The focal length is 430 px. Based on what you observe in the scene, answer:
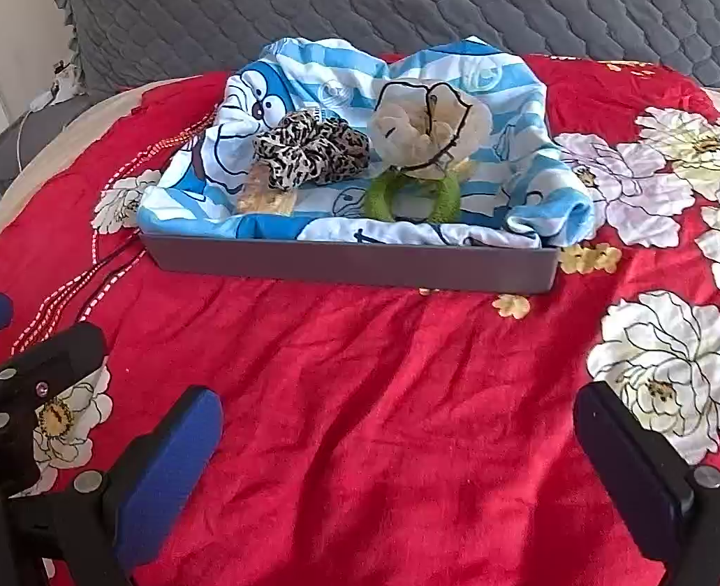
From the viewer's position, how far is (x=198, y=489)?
198 millimetres

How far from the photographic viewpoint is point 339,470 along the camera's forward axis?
19.6 cm

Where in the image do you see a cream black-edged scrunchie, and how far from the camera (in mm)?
(429,132), 271 mm

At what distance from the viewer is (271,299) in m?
0.28

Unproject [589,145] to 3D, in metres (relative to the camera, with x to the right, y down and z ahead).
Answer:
(0.204, -0.131, 0.328)

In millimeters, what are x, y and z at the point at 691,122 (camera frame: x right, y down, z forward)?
(336, -171, 315)

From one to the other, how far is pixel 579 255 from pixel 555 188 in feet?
0.20

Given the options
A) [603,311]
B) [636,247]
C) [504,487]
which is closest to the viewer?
[504,487]

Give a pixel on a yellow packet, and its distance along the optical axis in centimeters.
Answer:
(265,198), 30.3 centimeters

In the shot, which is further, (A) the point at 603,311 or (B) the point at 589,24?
(B) the point at 589,24

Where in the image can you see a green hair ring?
(412, 198)

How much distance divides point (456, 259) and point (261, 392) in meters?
0.13

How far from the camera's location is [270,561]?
17.3 cm

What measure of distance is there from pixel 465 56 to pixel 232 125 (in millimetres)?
216

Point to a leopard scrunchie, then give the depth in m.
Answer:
(311, 156), 0.307 m

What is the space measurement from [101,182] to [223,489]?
367 mm

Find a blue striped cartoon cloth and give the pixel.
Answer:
[244, 104]

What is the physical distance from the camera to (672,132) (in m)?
0.31

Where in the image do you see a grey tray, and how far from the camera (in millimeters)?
(349, 265), 267 millimeters

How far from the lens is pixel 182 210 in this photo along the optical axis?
294 mm

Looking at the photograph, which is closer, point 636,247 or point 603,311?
point 603,311

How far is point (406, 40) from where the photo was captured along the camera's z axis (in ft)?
1.85

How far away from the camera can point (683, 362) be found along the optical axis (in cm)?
18.3
